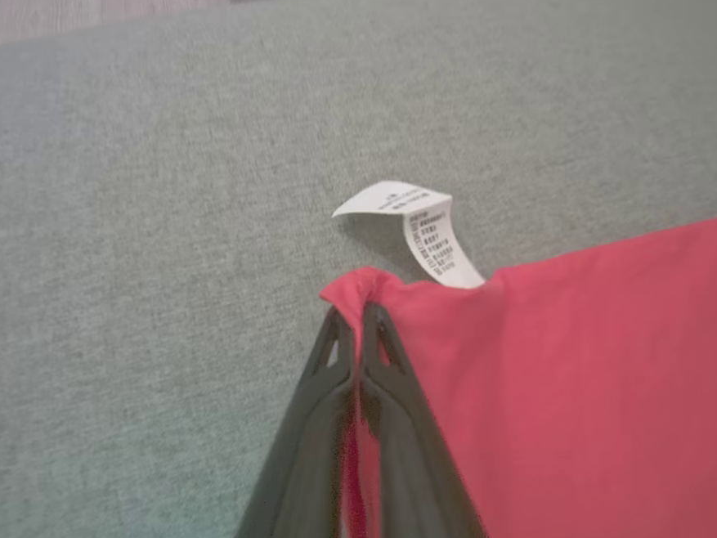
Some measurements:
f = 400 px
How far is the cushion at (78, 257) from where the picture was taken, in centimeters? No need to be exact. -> 13 cm.
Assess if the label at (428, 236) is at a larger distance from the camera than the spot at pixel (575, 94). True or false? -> False.
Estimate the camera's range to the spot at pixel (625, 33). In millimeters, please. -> 206 mm.
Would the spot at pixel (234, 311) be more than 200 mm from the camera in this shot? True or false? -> False.
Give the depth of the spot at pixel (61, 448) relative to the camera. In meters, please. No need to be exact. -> 0.11 m.
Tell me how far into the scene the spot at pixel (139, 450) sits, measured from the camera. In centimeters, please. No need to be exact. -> 11 cm.
